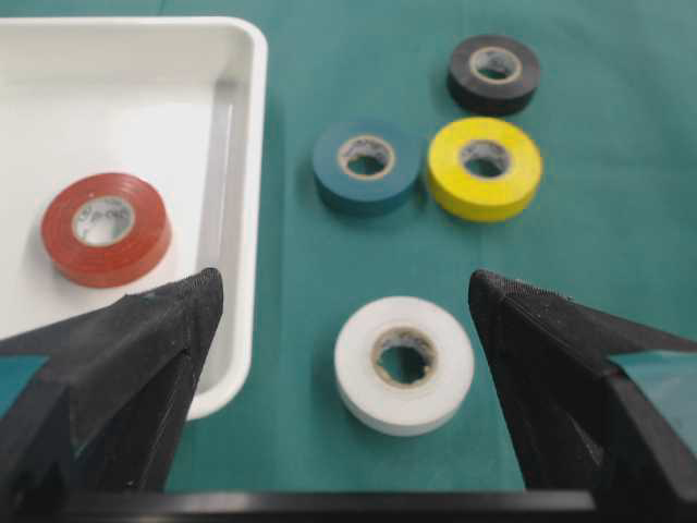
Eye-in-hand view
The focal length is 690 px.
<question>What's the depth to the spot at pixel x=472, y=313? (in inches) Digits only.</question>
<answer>6.6</answer>
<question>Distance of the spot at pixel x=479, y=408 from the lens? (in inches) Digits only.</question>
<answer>15.5</answer>
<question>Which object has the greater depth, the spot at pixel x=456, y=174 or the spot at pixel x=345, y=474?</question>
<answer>spot at pixel x=456, y=174</answer>
